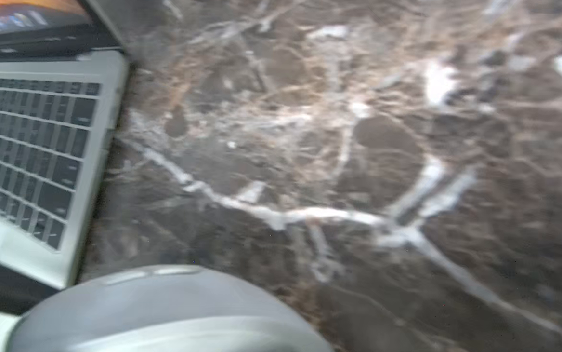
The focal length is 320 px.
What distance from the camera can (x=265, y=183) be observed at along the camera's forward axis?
0.14 m

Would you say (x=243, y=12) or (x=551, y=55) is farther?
(x=243, y=12)

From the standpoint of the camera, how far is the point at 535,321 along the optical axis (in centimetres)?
10.3

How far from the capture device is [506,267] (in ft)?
0.35

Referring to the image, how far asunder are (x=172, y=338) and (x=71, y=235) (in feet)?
0.46

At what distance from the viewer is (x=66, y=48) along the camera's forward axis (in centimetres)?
20.5

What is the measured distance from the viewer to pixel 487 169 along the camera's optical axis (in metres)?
0.12

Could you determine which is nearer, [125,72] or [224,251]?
[224,251]

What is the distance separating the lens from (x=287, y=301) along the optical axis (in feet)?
0.42

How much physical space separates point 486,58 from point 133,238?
6.39 inches

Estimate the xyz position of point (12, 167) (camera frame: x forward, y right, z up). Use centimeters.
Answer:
(21.0, -20.3, 0.8)

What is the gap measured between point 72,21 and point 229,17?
0.317 ft

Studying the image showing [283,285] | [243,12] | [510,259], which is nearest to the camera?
[510,259]

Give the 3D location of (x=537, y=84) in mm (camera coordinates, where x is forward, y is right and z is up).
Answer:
(118, 73, 24)

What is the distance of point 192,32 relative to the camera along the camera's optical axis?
0.18m

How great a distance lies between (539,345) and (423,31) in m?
0.10

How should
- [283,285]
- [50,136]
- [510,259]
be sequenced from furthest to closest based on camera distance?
[50,136] > [283,285] > [510,259]

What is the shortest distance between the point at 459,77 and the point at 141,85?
15.3 cm

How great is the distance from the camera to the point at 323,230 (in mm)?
129

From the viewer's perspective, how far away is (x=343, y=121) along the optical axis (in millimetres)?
137

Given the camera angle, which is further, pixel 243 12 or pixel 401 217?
pixel 243 12

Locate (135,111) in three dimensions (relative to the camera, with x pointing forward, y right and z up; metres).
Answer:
(0.183, -0.087, 0.036)
